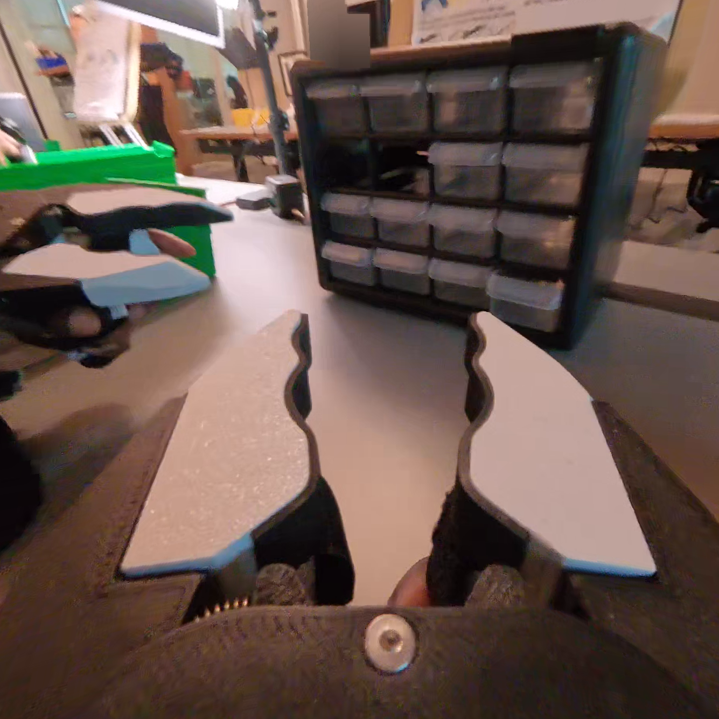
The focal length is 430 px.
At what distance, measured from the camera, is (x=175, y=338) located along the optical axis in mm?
419

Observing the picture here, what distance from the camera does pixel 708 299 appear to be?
0.39 m

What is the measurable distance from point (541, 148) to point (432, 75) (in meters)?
0.09

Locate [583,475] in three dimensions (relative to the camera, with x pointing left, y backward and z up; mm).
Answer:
(-39, -74, -20)

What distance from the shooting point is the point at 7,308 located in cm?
22.2

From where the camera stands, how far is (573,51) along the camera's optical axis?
236 millimetres

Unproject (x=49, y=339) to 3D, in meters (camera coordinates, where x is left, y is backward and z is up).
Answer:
(0.163, -0.243, 0.011)

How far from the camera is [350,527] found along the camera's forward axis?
0.23 meters

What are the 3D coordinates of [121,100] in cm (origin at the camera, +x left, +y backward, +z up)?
(54.5, -102.6, 60.0)

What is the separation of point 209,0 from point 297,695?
1.00 metres

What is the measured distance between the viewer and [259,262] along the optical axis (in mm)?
582

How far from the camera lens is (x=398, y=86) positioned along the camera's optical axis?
31.0 cm

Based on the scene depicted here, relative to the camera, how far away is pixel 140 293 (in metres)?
0.22

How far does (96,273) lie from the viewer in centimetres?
21.8

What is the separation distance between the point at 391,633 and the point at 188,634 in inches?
0.93
